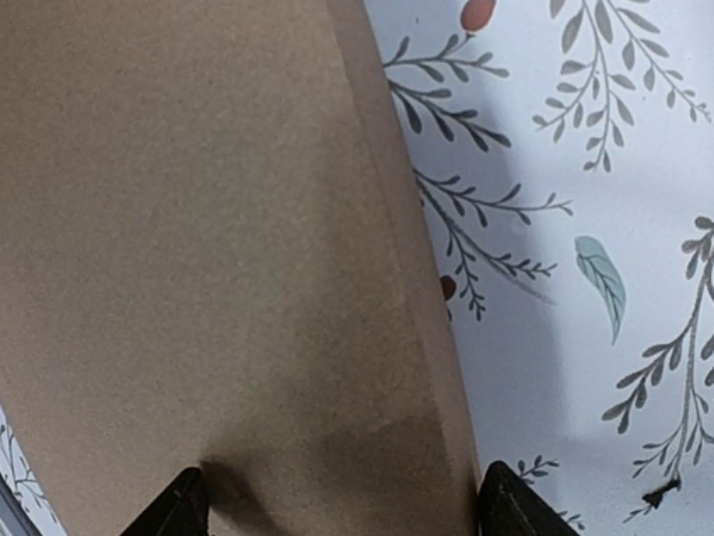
Q: I'd like the distance from the camera to the box at (170, 221).
A: It's roughly 7.9 cm from the lens.
Q: Next, the distance between the spot at pixel (581, 433) and the box at (170, 221).
A: Straight line: 10.1 cm.
Q: camera to the spot at pixel (209, 498) distance pls
A: It's roughly 9.4 cm from the lens.
